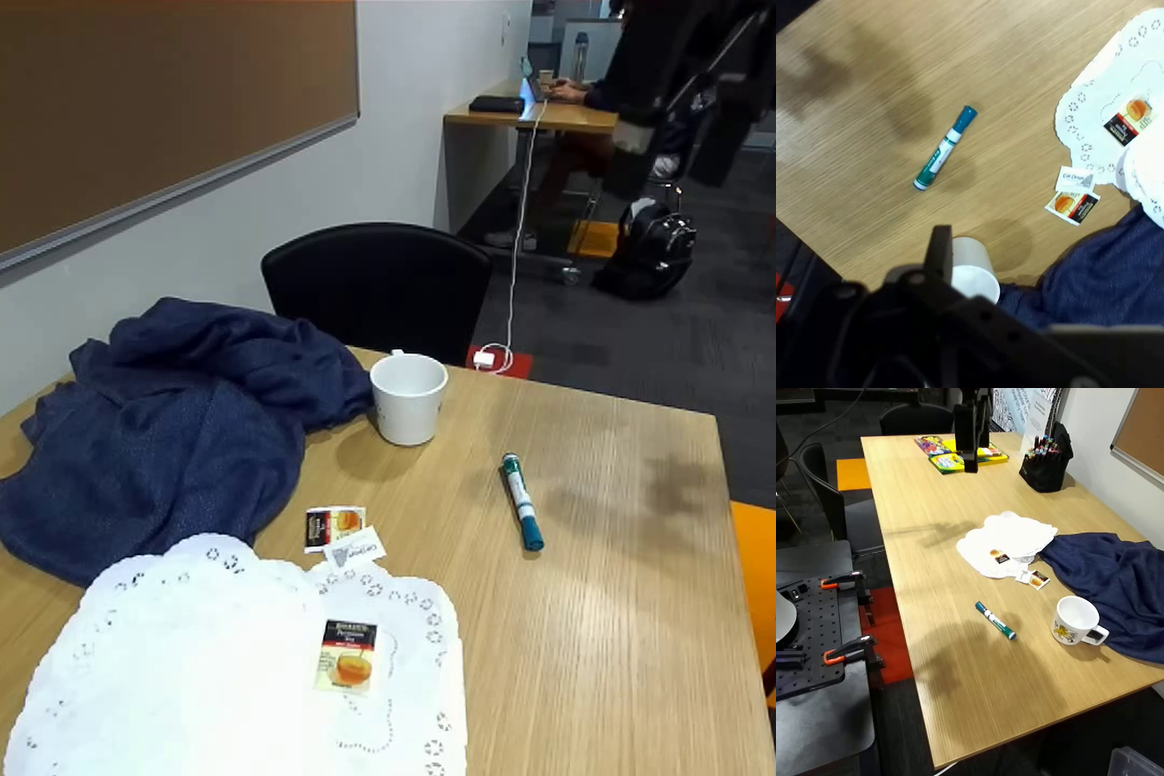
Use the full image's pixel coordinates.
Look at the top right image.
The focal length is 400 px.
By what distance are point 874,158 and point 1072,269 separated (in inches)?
12.95

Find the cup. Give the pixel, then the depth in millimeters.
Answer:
[976, 269], 518 millimeters

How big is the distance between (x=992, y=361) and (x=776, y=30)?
1289 mm

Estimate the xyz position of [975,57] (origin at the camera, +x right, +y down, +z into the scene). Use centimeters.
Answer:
(0.7, -16.5, 47.7)

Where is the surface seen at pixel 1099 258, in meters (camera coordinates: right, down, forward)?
(0.193, 0.096, 0.581)

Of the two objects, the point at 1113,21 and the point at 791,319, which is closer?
the point at 1113,21

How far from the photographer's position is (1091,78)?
497 millimetres

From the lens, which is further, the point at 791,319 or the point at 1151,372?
the point at 791,319

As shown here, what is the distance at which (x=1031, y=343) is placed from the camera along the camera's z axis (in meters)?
0.08

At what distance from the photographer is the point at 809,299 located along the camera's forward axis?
102.7 cm

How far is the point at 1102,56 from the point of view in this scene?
1.593 feet

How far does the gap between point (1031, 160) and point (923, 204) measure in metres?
0.17

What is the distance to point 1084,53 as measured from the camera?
483 millimetres

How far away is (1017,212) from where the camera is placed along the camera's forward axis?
58.1cm

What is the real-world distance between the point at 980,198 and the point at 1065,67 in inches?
8.18

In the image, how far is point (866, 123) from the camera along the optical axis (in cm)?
50.5

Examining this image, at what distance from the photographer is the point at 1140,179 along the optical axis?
0.55m

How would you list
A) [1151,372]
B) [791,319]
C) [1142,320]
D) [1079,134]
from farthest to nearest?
1. [791,319]
2. [1142,320]
3. [1079,134]
4. [1151,372]
